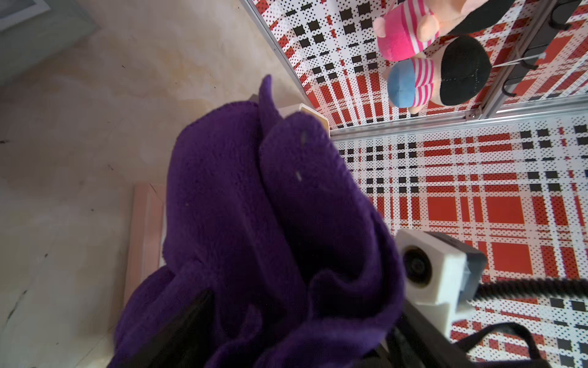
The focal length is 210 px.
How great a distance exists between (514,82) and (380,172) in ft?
1.211

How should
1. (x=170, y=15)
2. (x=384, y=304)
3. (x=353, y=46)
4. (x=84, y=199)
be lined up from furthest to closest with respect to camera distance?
(x=353, y=46) > (x=170, y=15) > (x=84, y=199) > (x=384, y=304)

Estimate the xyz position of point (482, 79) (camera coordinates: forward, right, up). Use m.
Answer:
(0.383, 0.351, 0.179)

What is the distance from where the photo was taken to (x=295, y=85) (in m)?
0.526

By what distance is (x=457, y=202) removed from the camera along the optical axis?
0.604 metres

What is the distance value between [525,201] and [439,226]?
0.206 meters

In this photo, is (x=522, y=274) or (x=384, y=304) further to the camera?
(x=522, y=274)

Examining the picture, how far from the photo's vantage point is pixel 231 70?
0.306 m

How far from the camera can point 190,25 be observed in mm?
243

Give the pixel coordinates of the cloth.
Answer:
(254,207)

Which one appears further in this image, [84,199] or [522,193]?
[522,193]

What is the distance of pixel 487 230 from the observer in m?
0.563

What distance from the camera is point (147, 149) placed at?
7.76 inches

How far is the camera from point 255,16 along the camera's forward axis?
1.206ft

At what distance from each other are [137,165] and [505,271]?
80.8cm

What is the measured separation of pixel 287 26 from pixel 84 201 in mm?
437

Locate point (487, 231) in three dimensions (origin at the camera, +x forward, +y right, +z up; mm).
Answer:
(563, 529, -128)

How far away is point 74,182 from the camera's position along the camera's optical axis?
15.1cm
